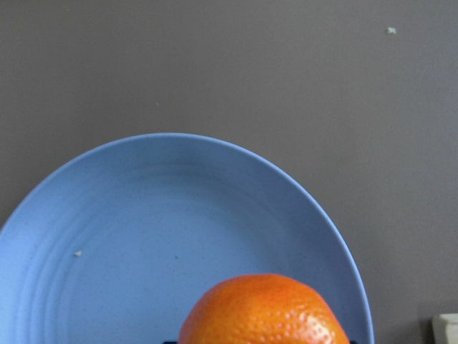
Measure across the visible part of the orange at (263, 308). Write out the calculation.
True size: about 5.4 cm
Edge pixels: (193, 308), (330, 308)
Size in pixels = 330 - 193 = 137 px
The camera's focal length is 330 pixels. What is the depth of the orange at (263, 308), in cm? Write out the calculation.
Distance from the camera = focal length * true size / size in pixels = 330 * 5.4 / 137 = 13.0 cm
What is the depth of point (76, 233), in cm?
21.6
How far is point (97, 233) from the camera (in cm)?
21.9
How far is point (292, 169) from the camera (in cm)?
21.8
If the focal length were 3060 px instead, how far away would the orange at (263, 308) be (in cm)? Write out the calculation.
Distance from the camera = focal length * true size / size in pixels = 3060 * 5.4 / 137 = 120.6 cm
